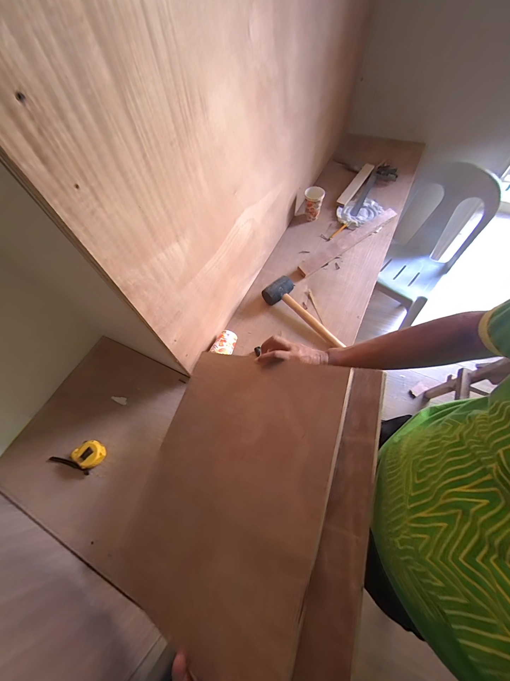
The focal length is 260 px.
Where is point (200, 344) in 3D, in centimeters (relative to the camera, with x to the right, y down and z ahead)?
(-14.9, 1.1, 70.3)

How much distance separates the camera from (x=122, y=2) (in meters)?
0.261

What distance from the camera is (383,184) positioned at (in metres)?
1.027

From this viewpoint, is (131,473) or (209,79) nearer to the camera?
(209,79)

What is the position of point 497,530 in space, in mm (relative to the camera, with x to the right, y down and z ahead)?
(211, 165, 225)

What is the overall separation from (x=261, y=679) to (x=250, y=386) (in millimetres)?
371

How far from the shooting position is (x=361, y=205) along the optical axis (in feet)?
3.231

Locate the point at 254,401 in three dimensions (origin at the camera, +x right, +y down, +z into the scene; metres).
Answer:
(0.000, 0.116, 0.498)

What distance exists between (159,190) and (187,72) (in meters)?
0.153

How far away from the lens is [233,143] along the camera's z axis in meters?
0.503

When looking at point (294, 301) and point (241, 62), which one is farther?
point (294, 301)

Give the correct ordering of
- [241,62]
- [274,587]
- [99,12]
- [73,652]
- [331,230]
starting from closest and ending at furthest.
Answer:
[99,12] < [274,587] < [73,652] < [241,62] < [331,230]

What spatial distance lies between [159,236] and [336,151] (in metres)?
1.067

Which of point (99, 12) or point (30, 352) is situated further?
point (30, 352)

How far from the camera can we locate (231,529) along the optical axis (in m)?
0.404

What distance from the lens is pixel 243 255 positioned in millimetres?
726

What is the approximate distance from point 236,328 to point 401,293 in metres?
0.877

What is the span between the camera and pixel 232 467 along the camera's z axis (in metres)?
0.451

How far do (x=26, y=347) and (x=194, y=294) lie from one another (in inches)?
18.14

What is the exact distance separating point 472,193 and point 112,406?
1643 millimetres

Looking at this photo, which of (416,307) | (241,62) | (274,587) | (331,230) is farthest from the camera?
(416,307)

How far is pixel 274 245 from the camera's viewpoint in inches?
35.64

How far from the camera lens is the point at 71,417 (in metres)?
0.707
